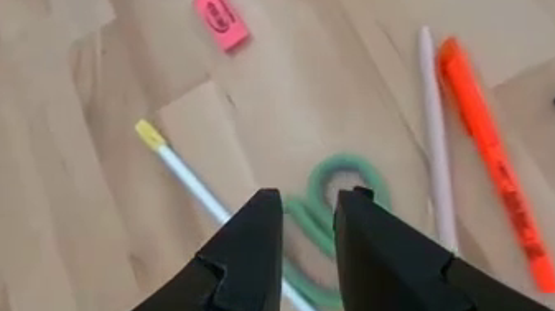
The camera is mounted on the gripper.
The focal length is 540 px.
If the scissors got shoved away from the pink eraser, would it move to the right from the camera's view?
Yes.

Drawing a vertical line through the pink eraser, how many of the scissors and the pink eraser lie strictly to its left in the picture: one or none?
None.

